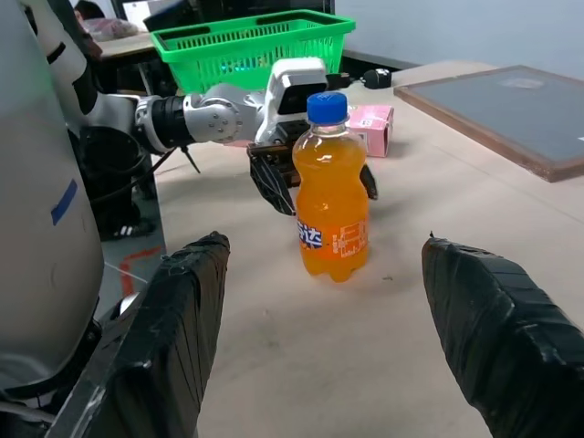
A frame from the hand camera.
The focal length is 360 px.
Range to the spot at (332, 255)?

Roughly 294 mm from the viewpoint.

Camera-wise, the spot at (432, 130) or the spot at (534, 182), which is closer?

The spot at (534, 182) is nearer.

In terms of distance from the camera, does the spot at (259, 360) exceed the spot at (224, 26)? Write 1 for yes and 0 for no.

0

